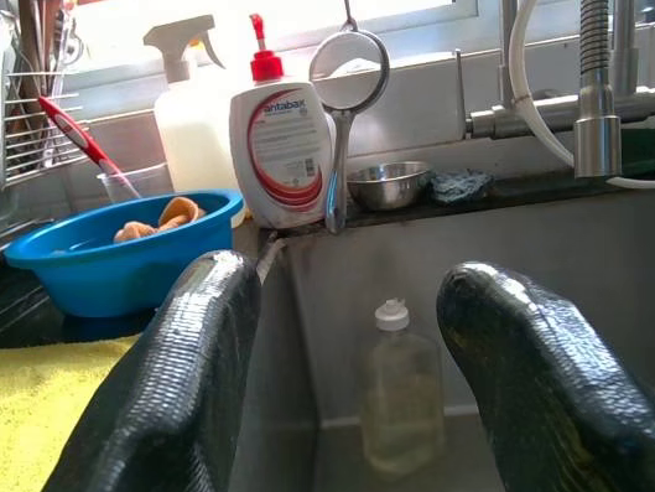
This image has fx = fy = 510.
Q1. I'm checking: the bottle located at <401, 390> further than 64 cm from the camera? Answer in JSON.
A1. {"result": false}

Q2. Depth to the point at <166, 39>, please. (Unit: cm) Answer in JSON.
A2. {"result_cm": 47.3}

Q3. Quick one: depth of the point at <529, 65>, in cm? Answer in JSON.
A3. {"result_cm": 48.2}

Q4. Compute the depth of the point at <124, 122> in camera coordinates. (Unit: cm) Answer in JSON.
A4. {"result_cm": 51.0}

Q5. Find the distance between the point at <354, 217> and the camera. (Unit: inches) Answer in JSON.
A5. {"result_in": 19.0}

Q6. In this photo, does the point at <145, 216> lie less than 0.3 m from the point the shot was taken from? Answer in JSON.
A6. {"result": false}

